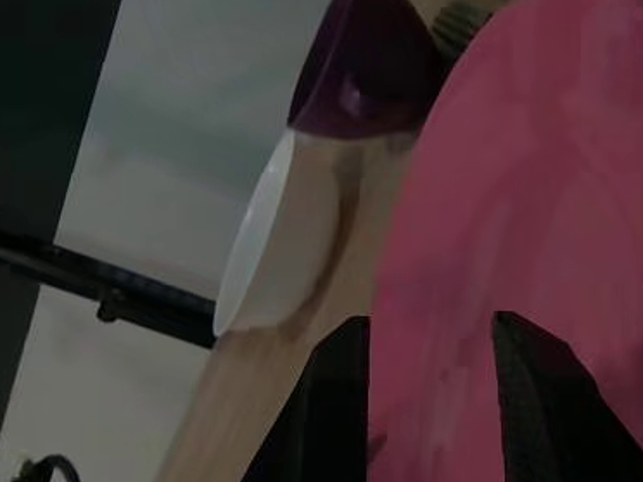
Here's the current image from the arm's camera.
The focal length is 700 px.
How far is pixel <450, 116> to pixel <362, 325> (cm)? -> 14.5
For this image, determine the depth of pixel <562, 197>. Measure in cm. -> 18.2
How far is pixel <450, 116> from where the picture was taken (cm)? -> 23.1
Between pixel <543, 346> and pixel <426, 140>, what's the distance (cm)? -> 15.8
